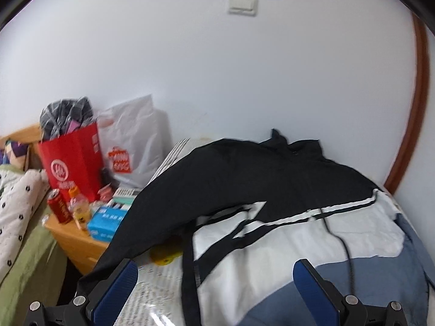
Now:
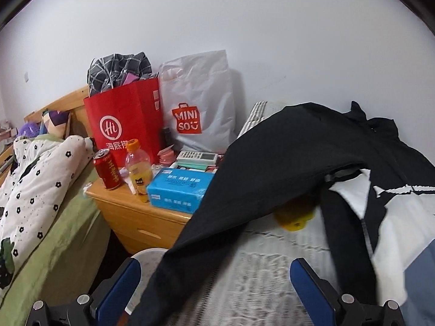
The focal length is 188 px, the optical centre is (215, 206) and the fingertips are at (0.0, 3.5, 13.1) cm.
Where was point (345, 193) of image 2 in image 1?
[197, 238]
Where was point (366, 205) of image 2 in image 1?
[208, 248]
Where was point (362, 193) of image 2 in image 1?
[220, 235]
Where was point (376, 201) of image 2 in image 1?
[227, 242]
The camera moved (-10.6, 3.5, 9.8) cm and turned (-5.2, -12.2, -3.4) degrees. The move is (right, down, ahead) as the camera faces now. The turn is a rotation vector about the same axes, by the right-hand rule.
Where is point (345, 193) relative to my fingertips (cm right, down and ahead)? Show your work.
In image 1: (197, 238)
Lens distortion: too large to triangulate
Estimated depth ≈ 16.9 cm
Right of the camera ≈ 14.4 cm
Down from the camera ≈ -1.4 cm
From the fingertips = (right, down, depth) − fingertips = (14.4, -1.4, 16.9) − (0.0, 3.5, 13.1) = (14.4, -4.9, 3.8) cm
Between the fingers? no
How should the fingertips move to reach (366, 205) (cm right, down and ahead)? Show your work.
In image 1: (208, 248)
Lens distortion: too large to triangulate
Estimated depth ≈ 14.5 cm
Right of the camera ≈ 15.5 cm
Down from the camera ≈ -0.1 cm
From the fingertips = (right, down, depth) − fingertips = (15.5, -0.1, 14.5) − (0.0, 3.5, 13.1) = (15.5, -3.6, 1.4) cm
Between the fingers? no
